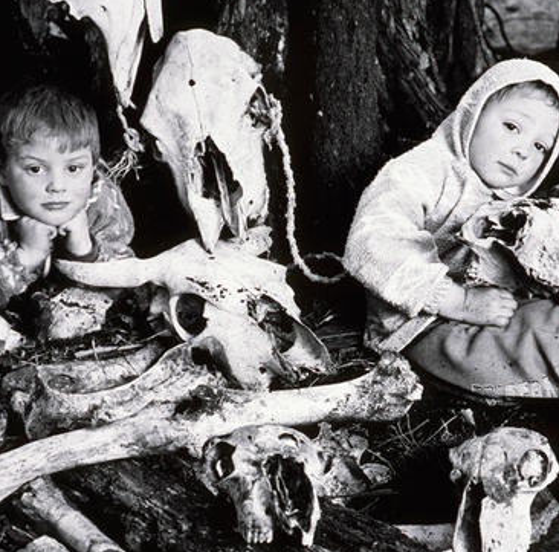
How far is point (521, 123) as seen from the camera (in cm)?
305

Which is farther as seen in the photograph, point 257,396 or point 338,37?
point 338,37

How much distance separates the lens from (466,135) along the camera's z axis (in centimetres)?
310

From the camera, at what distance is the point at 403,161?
312cm

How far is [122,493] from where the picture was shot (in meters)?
2.75

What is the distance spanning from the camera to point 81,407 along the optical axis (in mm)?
2848

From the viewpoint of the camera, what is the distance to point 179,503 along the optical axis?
2722 mm

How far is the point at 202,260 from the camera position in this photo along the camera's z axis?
3.09m

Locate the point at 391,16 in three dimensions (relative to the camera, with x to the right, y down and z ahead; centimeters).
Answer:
(32, -74, 357)

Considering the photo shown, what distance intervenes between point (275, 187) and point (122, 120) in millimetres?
472

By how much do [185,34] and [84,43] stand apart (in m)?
0.40

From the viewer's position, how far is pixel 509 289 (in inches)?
119

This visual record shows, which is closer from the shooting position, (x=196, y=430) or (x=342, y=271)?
(x=196, y=430)

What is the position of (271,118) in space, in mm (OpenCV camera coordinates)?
(-21, -399, 3198)

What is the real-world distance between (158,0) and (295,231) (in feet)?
2.47

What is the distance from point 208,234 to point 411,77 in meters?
0.84

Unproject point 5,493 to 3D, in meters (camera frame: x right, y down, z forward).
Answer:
(-0.58, 0.46, 2.70)

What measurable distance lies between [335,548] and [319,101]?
4.48ft

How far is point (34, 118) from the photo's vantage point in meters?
3.00

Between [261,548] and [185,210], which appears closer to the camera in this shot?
[261,548]

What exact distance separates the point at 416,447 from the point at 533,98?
34.7 inches
